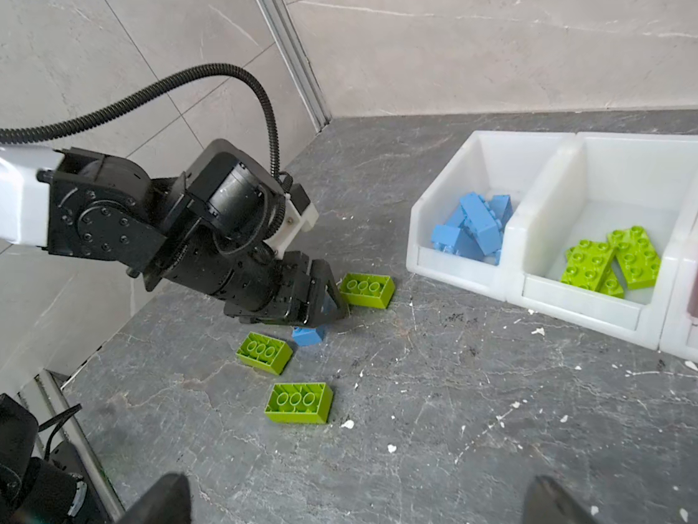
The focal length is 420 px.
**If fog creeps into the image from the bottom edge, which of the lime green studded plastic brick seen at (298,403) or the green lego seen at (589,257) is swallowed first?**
the lime green studded plastic brick

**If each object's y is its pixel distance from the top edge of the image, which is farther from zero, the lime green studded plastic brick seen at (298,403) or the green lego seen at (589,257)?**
the lime green studded plastic brick

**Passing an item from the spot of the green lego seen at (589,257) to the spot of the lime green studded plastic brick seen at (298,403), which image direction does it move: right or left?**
left

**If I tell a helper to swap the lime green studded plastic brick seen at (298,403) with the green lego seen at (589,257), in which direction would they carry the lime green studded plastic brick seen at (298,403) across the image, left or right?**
right

